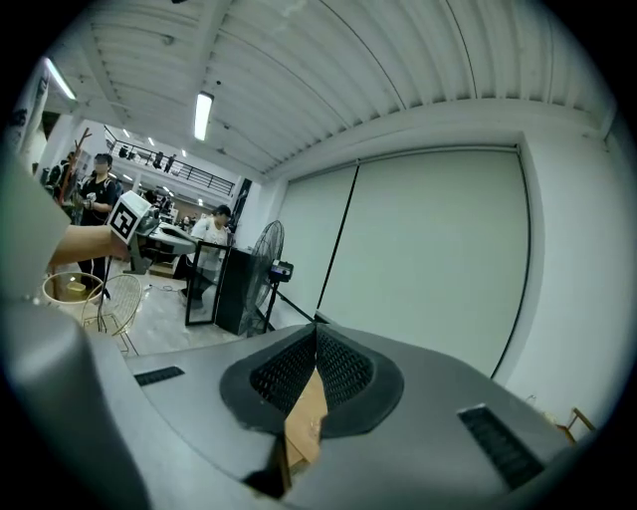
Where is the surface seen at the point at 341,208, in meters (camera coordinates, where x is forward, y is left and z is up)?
(1.771, -0.278, 0.534)

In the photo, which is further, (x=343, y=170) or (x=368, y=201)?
(x=343, y=170)

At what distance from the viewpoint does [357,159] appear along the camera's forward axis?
5.623 feet

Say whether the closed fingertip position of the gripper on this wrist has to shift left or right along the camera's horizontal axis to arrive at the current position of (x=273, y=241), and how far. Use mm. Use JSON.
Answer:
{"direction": "left", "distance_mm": 356}

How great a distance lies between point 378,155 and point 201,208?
7.68m

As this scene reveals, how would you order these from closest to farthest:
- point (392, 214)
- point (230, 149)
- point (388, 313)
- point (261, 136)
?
point (388, 313) → point (392, 214) → point (261, 136) → point (230, 149)

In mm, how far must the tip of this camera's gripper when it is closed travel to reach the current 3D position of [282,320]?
1949

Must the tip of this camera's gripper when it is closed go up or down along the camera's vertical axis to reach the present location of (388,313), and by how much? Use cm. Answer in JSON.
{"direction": "down", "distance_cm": 45.5}

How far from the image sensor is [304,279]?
77.16 inches

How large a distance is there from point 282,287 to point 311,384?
1.62 metres

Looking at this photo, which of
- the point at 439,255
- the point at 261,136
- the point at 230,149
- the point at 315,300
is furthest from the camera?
the point at 230,149

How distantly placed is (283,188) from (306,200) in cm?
88.2

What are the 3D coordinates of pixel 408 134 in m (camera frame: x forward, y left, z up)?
(1.108, -0.866, 1.140)

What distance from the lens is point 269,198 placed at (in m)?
3.00

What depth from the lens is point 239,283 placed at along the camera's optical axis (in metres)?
1.59

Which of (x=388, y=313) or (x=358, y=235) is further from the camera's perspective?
(x=358, y=235)

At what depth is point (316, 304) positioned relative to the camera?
172.5 centimetres

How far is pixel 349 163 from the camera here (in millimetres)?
1801

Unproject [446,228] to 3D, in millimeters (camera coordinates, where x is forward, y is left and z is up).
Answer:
(959, -990, 188)

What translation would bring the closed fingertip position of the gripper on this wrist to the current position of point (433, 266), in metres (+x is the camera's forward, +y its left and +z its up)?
(0.882, -0.882, -0.051)

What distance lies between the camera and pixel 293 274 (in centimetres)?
214.2

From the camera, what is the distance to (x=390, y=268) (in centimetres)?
122.9

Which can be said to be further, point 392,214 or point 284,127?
point 284,127

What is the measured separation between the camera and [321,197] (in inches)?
82.10

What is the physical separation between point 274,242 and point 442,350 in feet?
4.99

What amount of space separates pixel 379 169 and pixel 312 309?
1801mm

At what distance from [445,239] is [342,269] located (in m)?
0.99
